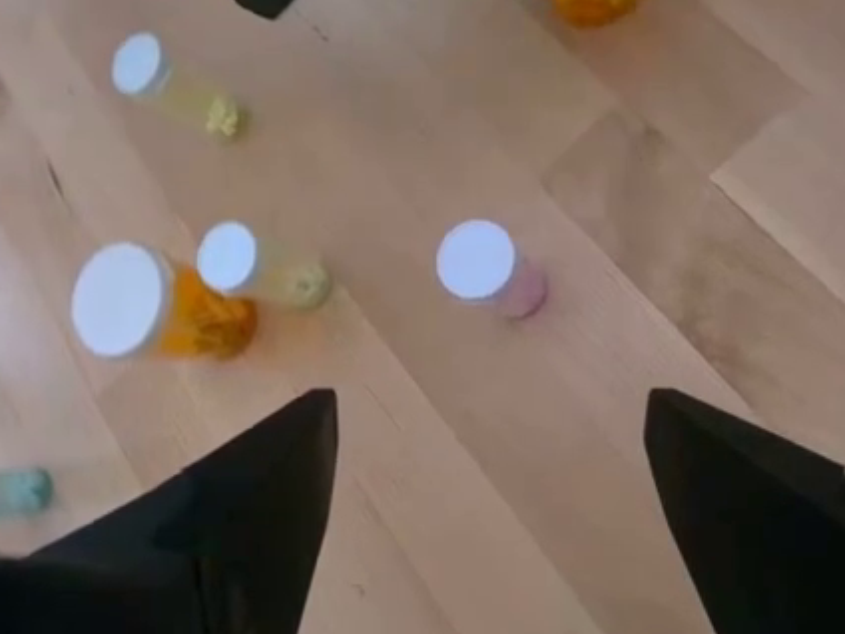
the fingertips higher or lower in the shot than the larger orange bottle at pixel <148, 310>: lower
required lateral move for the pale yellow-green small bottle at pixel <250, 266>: left
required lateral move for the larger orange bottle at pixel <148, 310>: left
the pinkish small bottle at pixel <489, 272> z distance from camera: 20.4 cm
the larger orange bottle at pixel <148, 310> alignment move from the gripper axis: 11.9 cm left, then 3.0 cm down
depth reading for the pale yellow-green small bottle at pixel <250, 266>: 23.5 cm
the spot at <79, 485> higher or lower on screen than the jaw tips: lower
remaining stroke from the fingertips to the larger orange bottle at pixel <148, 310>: 12.8 cm
